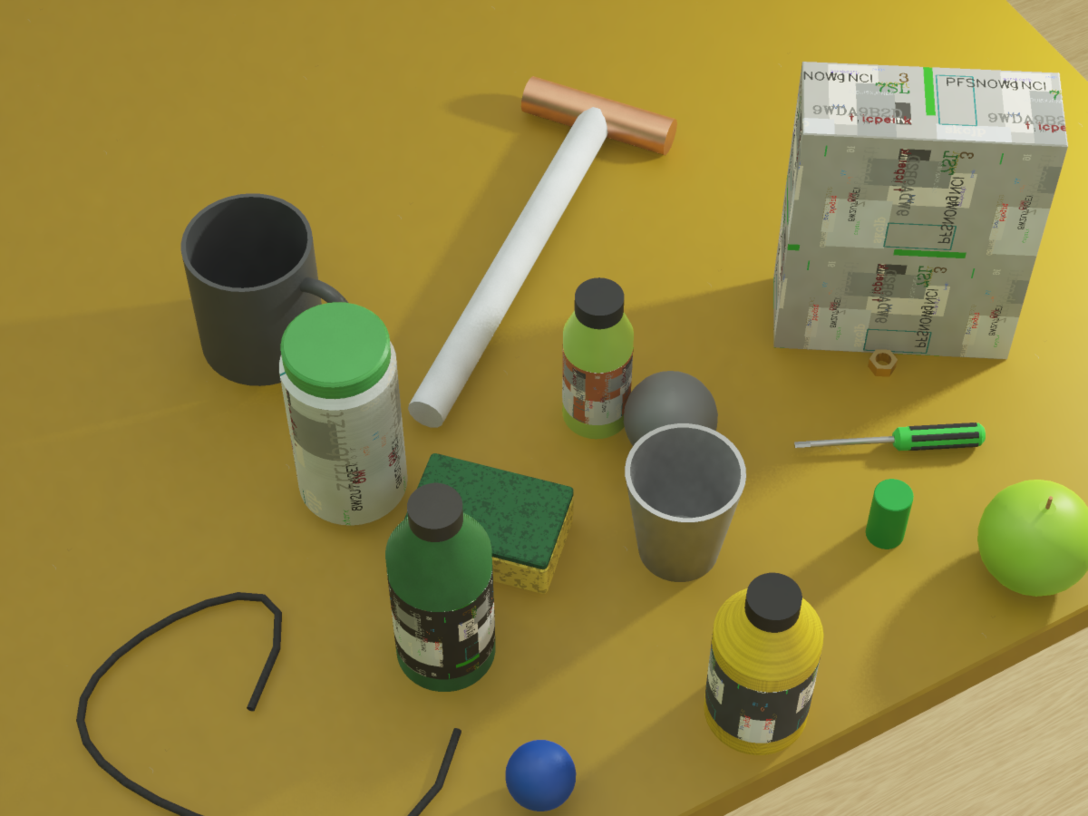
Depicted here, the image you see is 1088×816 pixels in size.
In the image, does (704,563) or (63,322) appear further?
(63,322)

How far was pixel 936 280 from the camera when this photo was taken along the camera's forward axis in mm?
1305

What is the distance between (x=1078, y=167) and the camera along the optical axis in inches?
57.83

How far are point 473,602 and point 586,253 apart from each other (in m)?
0.353

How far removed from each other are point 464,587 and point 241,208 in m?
0.337

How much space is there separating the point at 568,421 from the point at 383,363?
0.182 m

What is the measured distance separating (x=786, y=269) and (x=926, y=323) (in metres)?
0.105

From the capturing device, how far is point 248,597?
1.250 m

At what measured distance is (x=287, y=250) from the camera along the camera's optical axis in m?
1.358

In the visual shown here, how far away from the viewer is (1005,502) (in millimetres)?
1227

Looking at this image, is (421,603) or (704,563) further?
(704,563)

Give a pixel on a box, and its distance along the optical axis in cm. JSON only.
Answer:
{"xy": [915, 208], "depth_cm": 125.4}

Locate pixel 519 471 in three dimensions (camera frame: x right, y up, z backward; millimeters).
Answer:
(-15, -40, -1311)

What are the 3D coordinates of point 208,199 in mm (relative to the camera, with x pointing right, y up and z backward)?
(-236, 146, -1452)

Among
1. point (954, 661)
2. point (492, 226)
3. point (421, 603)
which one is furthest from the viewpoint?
point (492, 226)

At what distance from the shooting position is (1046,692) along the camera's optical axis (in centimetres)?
221.9

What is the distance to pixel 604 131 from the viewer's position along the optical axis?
4.809 feet

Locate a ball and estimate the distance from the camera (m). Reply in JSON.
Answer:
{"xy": [540, 775], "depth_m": 1.141}

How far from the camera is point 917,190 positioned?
1.242 meters
